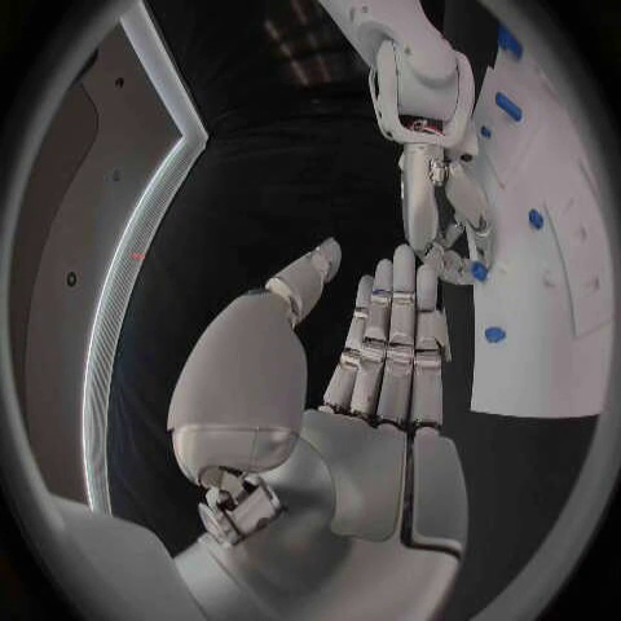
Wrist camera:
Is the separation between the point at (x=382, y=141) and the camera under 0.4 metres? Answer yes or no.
No
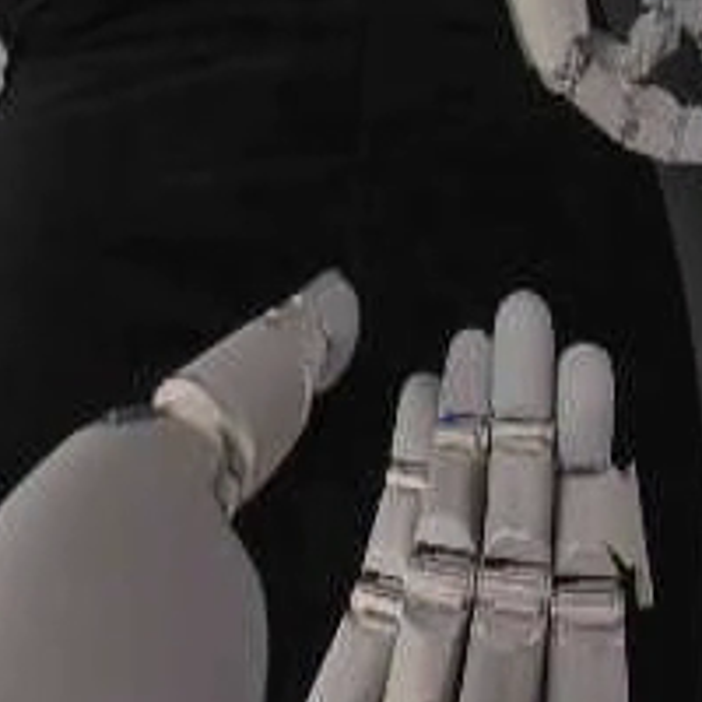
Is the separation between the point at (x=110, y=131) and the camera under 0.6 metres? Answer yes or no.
No
